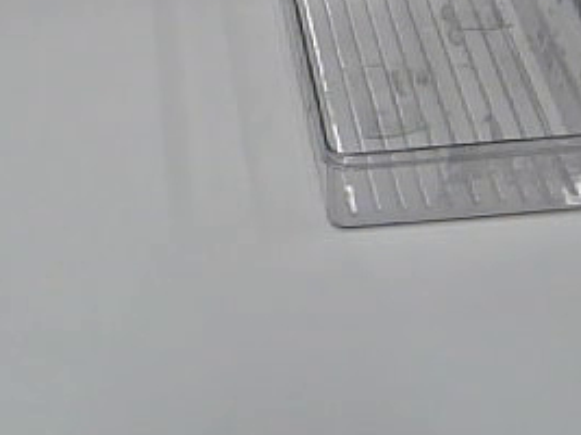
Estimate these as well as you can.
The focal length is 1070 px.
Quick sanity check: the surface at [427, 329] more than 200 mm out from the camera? yes
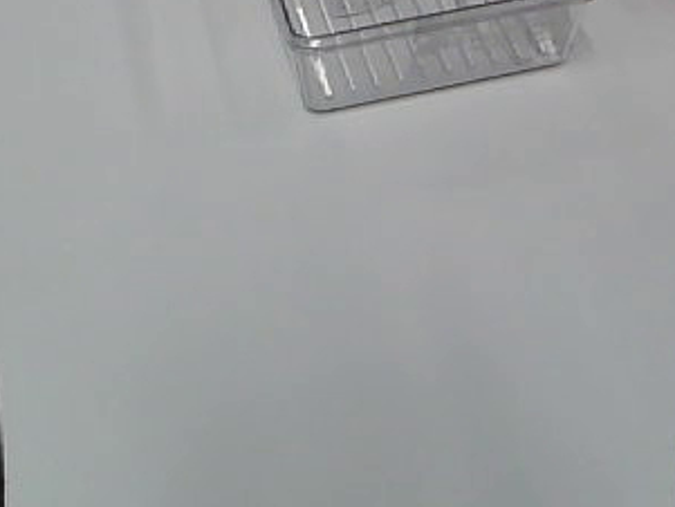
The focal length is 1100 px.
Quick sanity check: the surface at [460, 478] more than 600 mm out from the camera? no
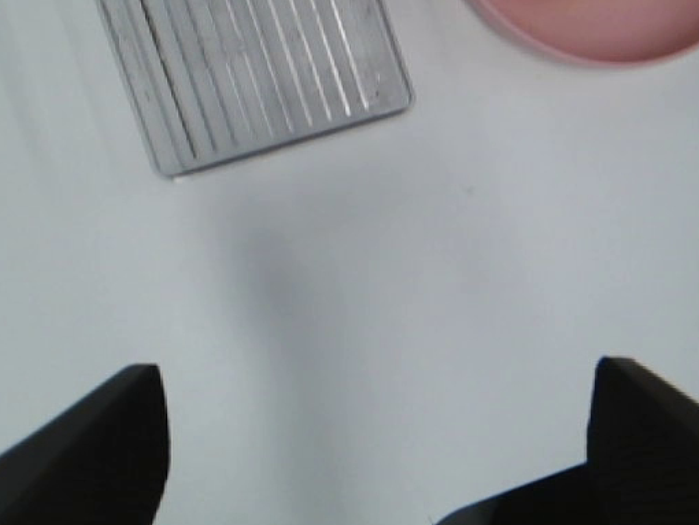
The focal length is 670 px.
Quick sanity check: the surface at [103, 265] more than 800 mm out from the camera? no
